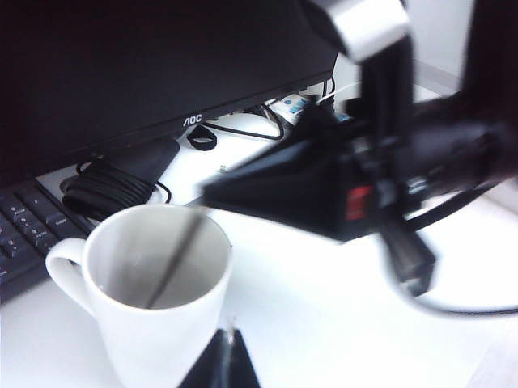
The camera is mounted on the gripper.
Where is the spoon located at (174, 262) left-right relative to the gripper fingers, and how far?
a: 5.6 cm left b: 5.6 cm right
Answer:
a
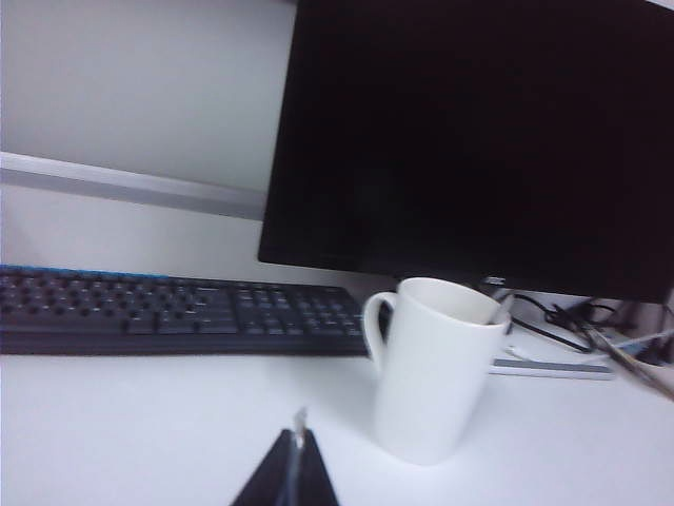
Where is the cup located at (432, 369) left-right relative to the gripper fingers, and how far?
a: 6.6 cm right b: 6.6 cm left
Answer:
a
